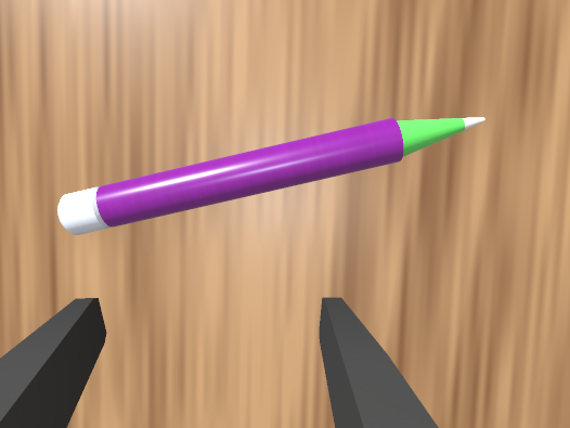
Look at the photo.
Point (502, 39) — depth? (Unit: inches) Somewhere near 3.2 in.
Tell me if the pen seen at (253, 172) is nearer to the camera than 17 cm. Yep
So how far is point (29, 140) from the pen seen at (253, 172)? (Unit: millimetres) Around 54 mm.
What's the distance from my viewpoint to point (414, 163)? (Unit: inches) Looks like 3.2 in.
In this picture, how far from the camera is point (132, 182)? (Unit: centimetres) I'd estimate 7.3 cm.
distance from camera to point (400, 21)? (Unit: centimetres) It's roughly 8.0 cm from the lens.
